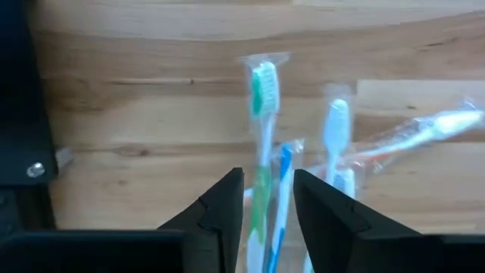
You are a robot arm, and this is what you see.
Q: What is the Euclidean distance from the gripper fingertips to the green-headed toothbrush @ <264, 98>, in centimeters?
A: ~6.0 centimeters
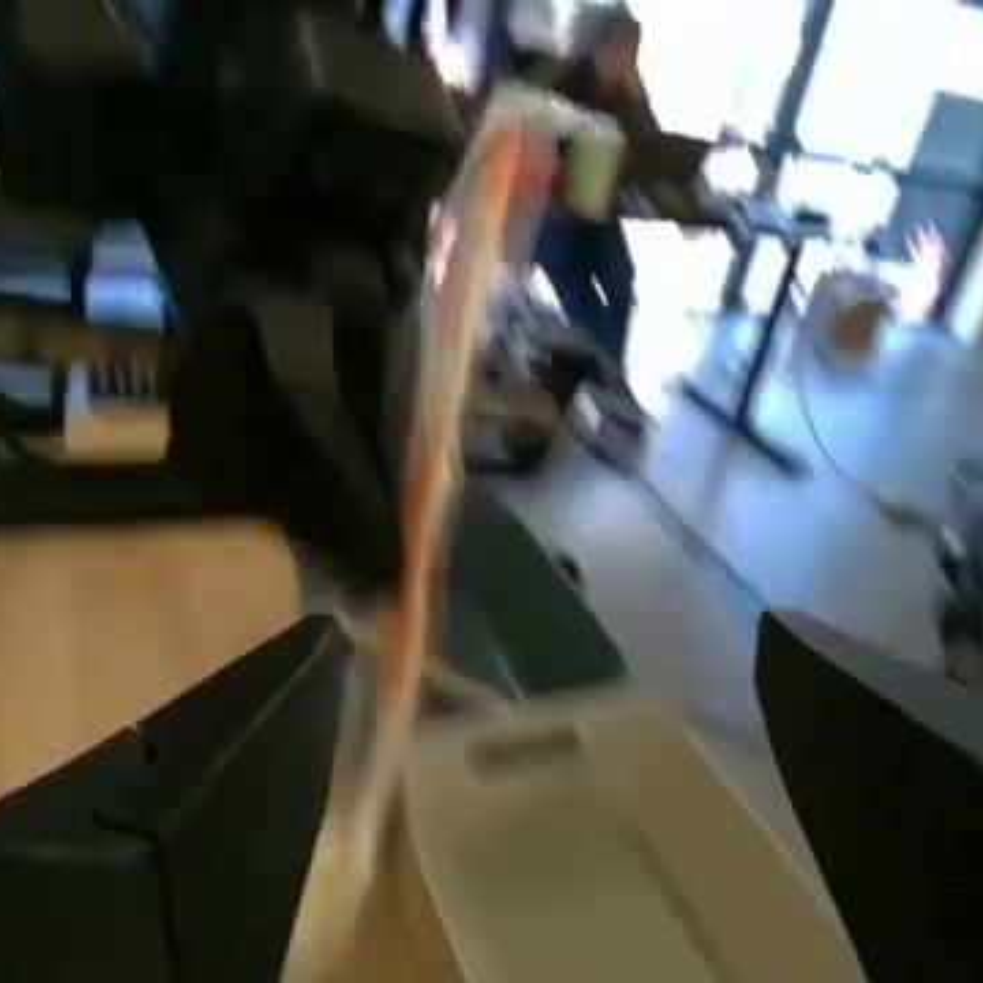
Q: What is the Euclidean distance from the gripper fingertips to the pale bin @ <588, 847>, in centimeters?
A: ~36.1 centimeters
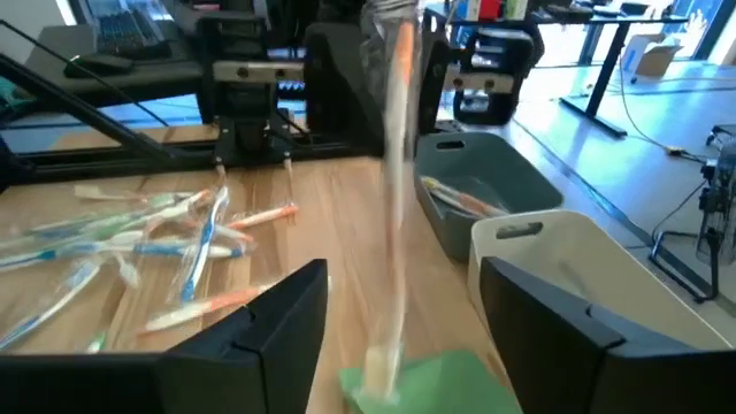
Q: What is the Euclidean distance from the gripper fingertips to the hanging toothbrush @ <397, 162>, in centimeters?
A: ~5.0 centimeters
